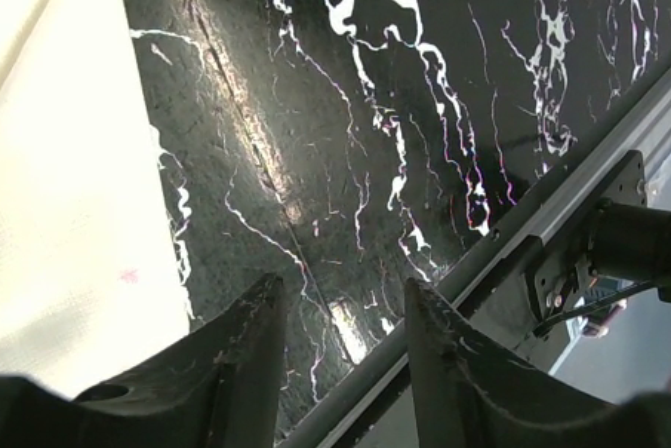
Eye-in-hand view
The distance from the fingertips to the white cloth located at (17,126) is 0.11 m.
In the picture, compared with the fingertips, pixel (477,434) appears lower.
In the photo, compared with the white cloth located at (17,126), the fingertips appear lower.
